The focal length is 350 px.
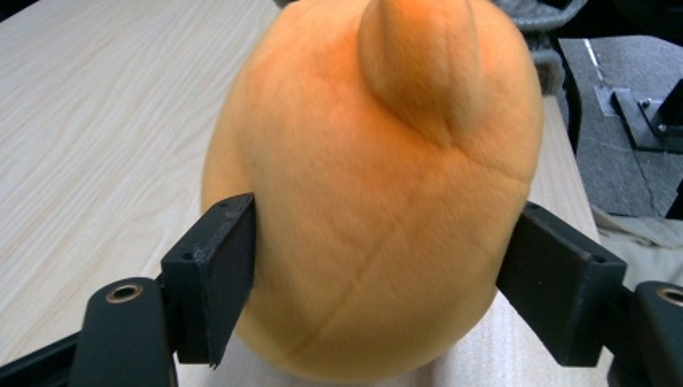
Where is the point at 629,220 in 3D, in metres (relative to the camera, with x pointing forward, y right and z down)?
(0.286, 0.237, 0.022)

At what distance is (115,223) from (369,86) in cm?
19.8

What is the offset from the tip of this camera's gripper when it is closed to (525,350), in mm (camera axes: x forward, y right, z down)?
(30, 66, 57)

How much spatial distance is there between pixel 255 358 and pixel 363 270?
0.101 metres

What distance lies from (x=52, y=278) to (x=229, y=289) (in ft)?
0.562

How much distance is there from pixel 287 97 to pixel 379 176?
0.028 m

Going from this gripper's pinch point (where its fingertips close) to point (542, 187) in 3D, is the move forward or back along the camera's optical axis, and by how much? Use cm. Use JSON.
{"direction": "forward", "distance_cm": 8.2}

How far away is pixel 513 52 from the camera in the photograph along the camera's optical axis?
0.069 metres

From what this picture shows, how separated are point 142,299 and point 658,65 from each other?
5.885ft

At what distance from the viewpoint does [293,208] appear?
79mm

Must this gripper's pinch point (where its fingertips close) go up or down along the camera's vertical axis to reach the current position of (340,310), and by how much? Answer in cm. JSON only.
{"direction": "down", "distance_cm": 1.9}

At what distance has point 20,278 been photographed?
0.186 meters

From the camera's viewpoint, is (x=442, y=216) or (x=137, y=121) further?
(x=137, y=121)

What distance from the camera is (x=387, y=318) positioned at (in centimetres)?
7.8

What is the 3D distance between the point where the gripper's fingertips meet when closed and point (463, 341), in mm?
77

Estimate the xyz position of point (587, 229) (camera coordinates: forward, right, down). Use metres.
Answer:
(0.176, 0.125, 0.018)

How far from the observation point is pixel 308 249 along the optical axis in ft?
0.260

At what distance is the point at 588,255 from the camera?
0.066 m

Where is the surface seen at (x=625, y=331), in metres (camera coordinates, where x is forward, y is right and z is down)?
(0.062, 0.051, 0.025)

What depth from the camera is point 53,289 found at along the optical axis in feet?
0.591

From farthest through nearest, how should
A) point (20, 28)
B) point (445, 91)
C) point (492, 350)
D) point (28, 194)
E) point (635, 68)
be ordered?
1. point (635, 68)
2. point (20, 28)
3. point (28, 194)
4. point (492, 350)
5. point (445, 91)

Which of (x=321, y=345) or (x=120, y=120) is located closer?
(x=321, y=345)

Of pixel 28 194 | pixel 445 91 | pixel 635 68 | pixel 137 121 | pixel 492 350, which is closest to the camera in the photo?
pixel 445 91

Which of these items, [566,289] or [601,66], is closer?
[566,289]

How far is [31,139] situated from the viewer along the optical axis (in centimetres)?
26.5

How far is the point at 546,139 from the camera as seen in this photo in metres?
0.219
